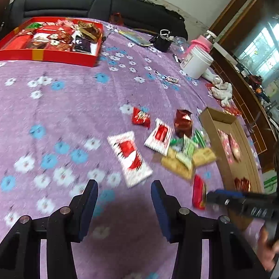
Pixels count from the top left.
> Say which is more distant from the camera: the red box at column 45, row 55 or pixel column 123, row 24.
Pixel column 123, row 24 is the farther one.
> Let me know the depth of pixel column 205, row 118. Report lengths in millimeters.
The camera is 325 millimeters from pixel column 205, row 118.
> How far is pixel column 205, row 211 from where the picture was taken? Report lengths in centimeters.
Around 22.2 centimeters.
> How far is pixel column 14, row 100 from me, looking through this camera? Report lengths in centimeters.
Looks like 15.5 centimeters.
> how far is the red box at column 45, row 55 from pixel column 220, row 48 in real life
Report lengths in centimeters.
Around 148.4 centimeters, point to point.
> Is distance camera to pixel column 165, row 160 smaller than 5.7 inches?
nope
